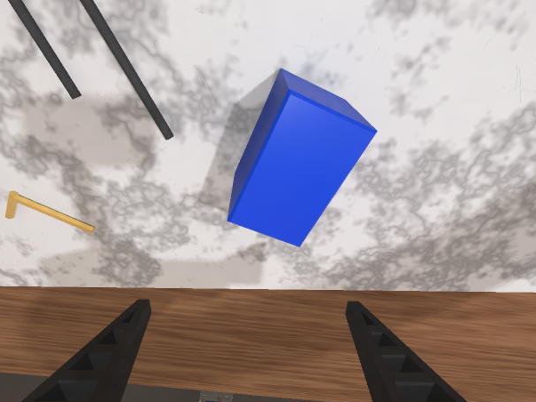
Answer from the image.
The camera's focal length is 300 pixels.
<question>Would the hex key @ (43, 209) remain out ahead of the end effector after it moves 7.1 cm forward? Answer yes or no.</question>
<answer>yes</answer>
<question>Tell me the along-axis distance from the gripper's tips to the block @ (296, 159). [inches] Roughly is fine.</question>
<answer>Approximately 1 in.</answer>
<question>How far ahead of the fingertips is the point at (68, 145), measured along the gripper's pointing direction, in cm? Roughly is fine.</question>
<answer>Still 9 cm.</answer>
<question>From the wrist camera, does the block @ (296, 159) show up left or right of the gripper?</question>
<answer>Looks like right.</answer>
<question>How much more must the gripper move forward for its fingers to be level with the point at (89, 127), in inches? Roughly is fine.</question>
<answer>Approximately 3 in.</answer>
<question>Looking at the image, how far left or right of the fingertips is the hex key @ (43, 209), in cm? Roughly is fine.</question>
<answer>Best guess: 15 cm left.</answer>
